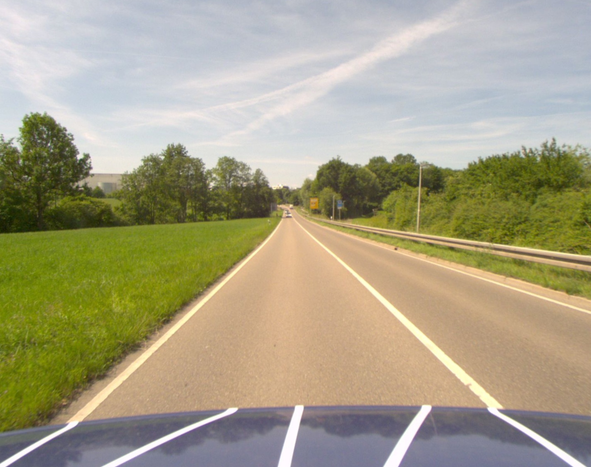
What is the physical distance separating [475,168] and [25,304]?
83.9 ft

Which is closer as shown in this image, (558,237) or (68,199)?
(558,237)

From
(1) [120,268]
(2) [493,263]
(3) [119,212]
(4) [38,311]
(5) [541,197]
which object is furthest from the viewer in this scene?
(3) [119,212]

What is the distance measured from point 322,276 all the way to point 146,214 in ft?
235

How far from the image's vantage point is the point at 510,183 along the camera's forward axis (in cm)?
1928

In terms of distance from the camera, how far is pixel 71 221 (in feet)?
189

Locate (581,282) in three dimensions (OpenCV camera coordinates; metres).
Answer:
(5.73, 0.96, 7.51)

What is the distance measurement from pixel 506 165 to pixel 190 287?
19.4 meters

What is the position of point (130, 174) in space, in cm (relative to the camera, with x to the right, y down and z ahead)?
(-3270, -1179, 7464)

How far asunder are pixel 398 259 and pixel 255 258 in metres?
5.52

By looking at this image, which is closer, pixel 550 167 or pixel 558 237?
pixel 558 237

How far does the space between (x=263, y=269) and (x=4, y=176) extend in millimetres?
50201

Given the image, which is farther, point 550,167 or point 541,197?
point 550,167

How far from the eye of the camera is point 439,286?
882cm

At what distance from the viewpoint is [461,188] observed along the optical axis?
22999 mm

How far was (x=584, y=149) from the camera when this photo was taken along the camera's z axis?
22962mm

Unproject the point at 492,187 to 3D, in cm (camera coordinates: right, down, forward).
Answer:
(1110, -258, 2093)

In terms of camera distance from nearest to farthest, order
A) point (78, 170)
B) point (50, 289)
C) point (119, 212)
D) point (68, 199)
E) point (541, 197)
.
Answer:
point (50, 289)
point (541, 197)
point (78, 170)
point (68, 199)
point (119, 212)

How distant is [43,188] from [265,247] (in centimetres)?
4501

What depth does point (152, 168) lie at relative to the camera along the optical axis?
3004 inches

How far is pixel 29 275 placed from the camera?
34.3 ft

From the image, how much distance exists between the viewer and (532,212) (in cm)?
1784

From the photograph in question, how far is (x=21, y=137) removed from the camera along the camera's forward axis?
52.4 meters
